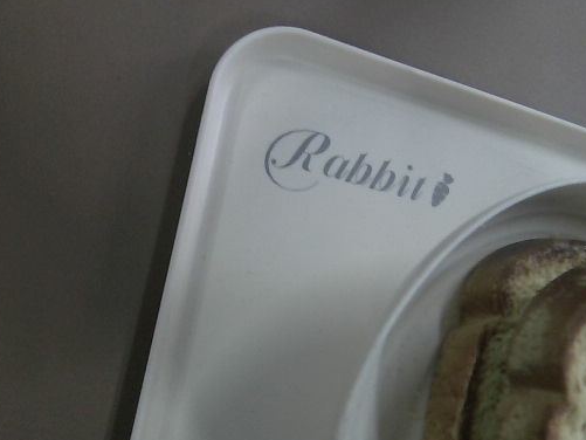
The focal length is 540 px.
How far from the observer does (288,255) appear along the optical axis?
225mm

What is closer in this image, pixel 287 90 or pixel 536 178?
pixel 287 90

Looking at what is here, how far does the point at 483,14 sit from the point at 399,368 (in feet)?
0.632

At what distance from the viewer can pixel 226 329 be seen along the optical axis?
213 mm

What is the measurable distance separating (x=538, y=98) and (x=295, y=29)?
133 mm

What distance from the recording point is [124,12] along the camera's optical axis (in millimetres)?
221

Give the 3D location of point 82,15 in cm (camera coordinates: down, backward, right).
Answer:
(-8.1, -21.6, -8.3)

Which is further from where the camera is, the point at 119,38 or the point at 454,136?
the point at 454,136

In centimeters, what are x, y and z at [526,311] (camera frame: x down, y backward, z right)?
(2.6, -15.3, 6.6)

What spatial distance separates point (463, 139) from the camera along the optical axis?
259 mm

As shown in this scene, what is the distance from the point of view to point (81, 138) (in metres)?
0.209

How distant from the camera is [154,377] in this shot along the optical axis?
20.1 cm

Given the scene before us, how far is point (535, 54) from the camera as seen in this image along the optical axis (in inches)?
11.17

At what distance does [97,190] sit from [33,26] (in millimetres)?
68

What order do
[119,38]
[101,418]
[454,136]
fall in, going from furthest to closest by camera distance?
[454,136], [119,38], [101,418]

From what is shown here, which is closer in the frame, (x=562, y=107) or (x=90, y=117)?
(x=90, y=117)

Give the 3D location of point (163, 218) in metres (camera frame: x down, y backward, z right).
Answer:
(-0.001, -0.213, -0.051)

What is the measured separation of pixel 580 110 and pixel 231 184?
191 mm

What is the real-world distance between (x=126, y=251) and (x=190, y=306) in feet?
0.105

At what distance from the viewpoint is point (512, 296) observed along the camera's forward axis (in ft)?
0.534

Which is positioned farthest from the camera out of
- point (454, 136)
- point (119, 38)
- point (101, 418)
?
point (454, 136)

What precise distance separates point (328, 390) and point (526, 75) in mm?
185

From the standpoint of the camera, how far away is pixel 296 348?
0.221 metres
